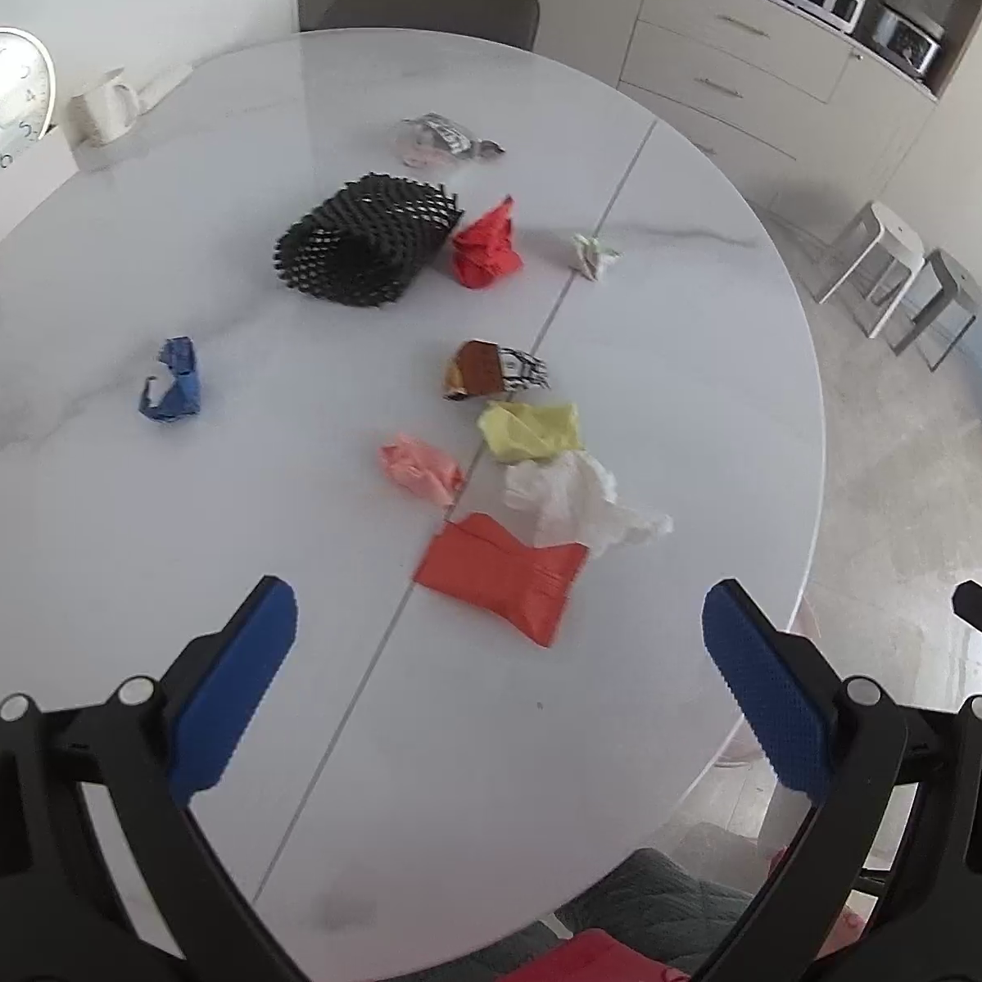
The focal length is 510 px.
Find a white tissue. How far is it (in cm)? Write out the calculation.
Location: (573, 491)
Endpoints: (574, 451), (598, 554)
Span in pixels = sqrt((598 - 574)^2 + (554 - 451)^2) = 106 px
Real span ≈ 5.9 cm
Depth = focal length * real span / span in pixels = 510 * 5.9 / 106 = 28.4 cm
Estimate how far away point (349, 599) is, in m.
0.259
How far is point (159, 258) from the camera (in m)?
0.358
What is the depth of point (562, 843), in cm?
20.9
